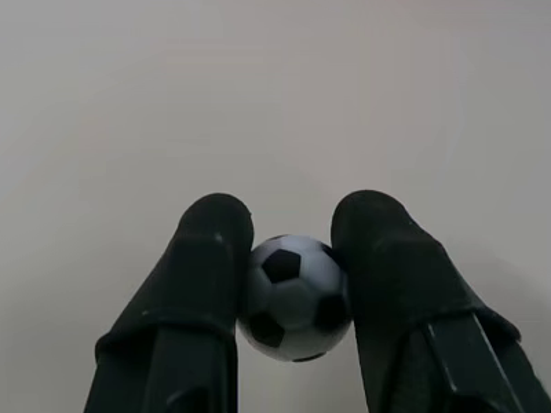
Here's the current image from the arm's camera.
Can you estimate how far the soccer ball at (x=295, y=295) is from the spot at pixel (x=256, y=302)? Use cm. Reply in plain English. Straight line: 0.6 centimetres.
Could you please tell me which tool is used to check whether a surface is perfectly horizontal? A spirit level
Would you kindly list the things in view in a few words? Two black gripper fingers, a small soccer ball, a plain pale surface
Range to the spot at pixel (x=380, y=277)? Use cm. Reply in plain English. Depth: 7.2 centimetres.
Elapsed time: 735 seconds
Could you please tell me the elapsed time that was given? 735 seconds
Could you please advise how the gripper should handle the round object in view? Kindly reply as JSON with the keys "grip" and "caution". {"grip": "hold it gently and evenly from both sides", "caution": "it may roll away if released on a flat surface"}
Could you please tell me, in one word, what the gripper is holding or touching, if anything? Ball
